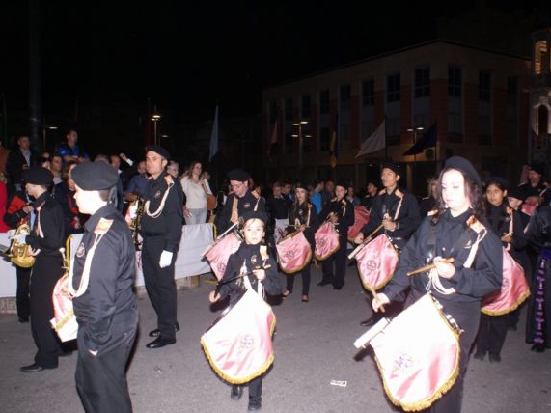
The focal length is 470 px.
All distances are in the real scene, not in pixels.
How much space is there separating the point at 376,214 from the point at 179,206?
300cm

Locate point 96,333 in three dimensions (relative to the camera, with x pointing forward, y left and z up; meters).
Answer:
(3.12, 1.20, -0.85)

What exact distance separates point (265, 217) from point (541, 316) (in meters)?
3.91

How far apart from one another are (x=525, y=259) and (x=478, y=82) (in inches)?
1211

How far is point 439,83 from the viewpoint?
3218 cm

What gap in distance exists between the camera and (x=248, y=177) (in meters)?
7.69

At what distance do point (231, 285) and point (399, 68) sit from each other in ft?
110

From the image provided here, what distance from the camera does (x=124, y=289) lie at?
3331mm

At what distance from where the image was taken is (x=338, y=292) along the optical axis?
365 inches

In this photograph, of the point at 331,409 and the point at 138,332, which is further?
the point at 138,332

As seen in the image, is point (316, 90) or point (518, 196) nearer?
point (518, 196)

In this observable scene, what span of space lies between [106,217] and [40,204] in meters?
2.30

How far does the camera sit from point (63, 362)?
5.47m

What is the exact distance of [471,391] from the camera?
4.85 metres

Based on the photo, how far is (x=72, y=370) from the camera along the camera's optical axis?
5257 mm

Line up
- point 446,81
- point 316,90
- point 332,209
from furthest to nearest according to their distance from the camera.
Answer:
point 316,90 > point 446,81 > point 332,209

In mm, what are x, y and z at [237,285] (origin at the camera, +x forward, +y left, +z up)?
(4564, 366, -766)

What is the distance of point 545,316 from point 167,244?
4936 mm

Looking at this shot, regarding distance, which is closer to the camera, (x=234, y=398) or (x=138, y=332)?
(x=234, y=398)

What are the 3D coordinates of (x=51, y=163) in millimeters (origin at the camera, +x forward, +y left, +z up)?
(10023, 4782, 917)

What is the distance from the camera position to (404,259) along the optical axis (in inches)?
147

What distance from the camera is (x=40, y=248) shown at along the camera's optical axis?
5.04 meters

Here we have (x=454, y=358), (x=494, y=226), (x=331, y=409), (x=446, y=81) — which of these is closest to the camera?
(x=454, y=358)
